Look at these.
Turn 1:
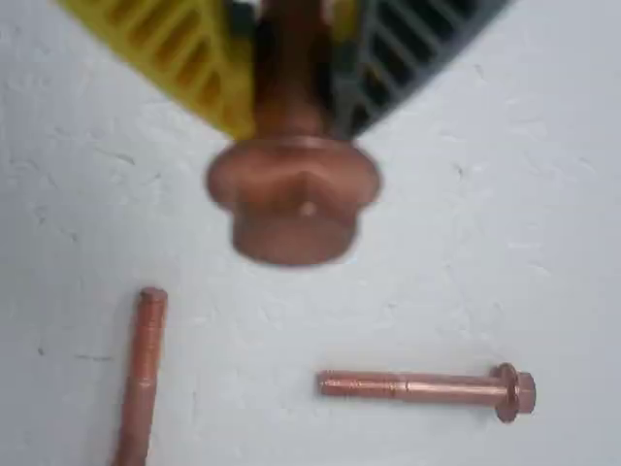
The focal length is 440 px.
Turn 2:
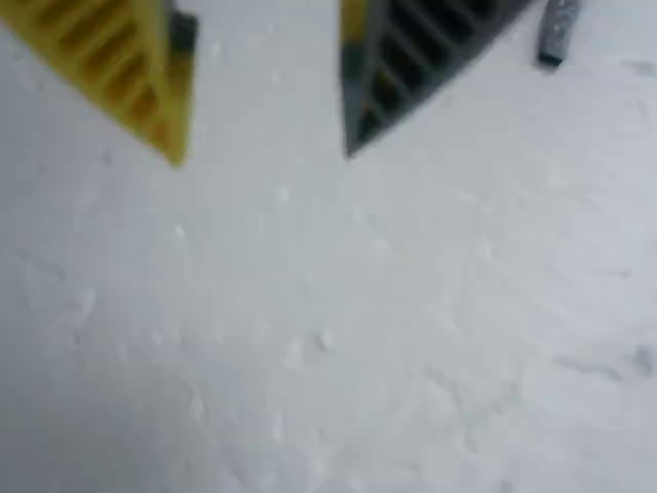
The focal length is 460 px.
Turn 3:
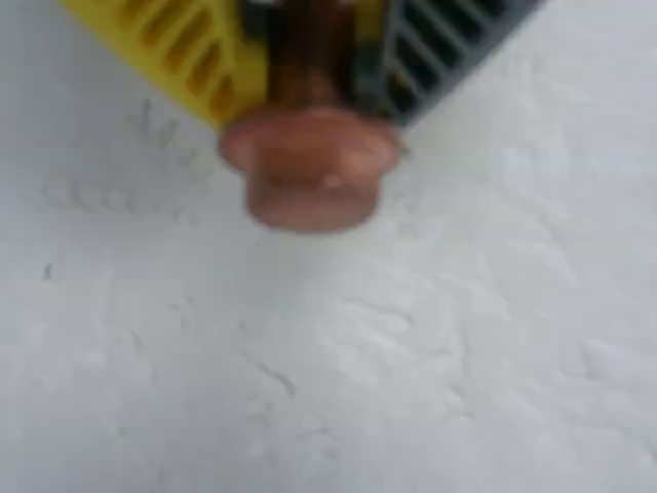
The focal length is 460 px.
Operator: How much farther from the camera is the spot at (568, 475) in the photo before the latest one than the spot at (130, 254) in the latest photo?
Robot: 0.071 metres
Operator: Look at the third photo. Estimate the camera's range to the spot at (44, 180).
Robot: Approximately 0.146 metres
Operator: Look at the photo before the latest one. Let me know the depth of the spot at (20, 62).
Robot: Approximately 0.200 metres
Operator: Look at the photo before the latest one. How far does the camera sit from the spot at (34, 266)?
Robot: Approximately 0.215 metres
